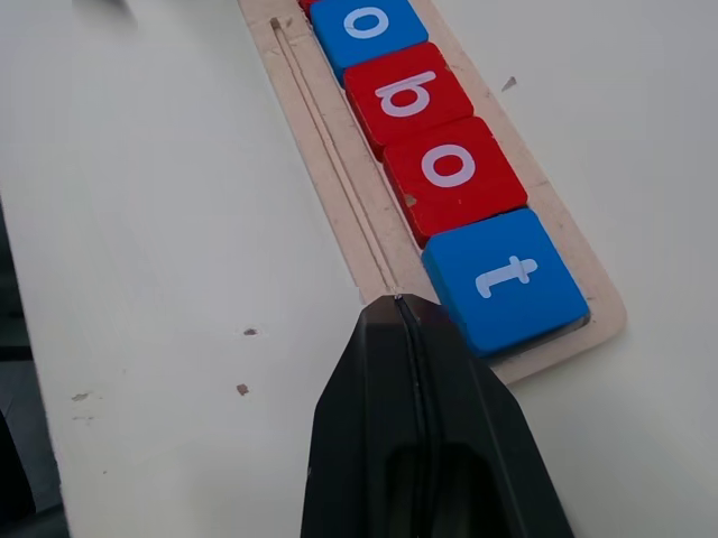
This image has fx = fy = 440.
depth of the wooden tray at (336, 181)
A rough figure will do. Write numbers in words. twelve centimetres
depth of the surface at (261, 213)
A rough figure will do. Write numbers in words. thirteen centimetres
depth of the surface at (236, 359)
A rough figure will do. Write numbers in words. twelve centimetres
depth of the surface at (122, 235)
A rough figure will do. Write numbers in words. thirteen centimetres
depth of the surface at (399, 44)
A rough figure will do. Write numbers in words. thirteen centimetres
